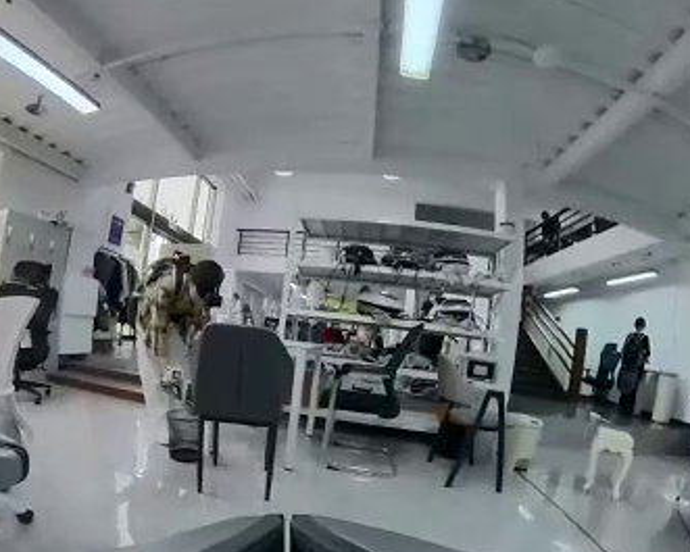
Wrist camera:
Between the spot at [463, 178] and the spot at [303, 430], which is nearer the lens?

The spot at [303, 430].

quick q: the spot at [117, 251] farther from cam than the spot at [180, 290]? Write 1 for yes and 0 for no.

1

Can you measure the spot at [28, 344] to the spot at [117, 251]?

299 cm.

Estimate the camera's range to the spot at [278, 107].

297 cm.

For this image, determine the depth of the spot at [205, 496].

111 cm.

